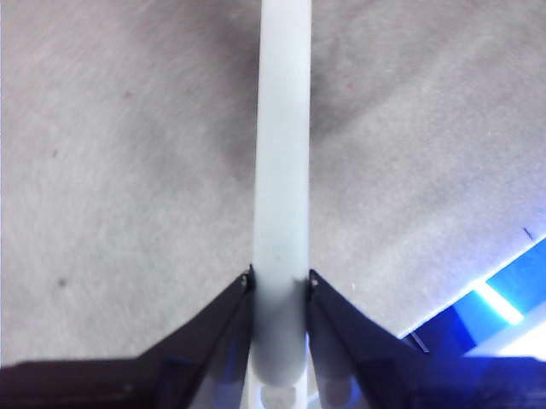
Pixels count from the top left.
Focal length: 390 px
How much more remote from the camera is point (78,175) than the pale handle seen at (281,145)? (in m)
0.172
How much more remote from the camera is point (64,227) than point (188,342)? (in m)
0.208
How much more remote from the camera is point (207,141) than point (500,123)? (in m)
0.037
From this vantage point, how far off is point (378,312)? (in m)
0.248
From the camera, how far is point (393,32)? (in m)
0.242
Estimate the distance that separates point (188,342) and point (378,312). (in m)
0.187
